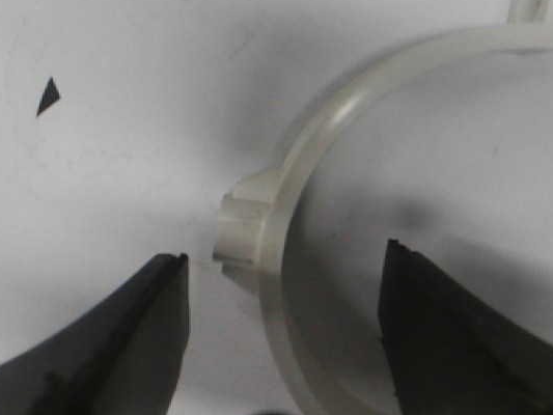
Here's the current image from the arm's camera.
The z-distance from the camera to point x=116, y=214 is 0.14 metres.
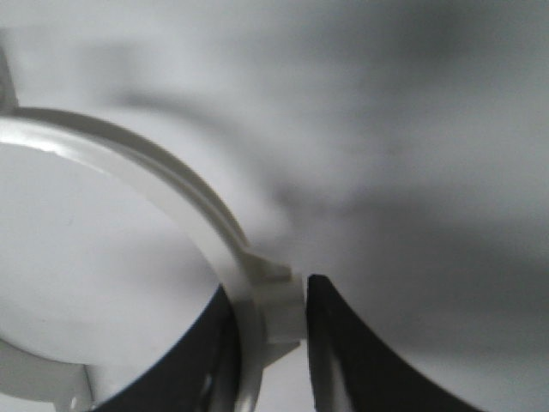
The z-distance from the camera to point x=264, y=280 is 0.11 metres.
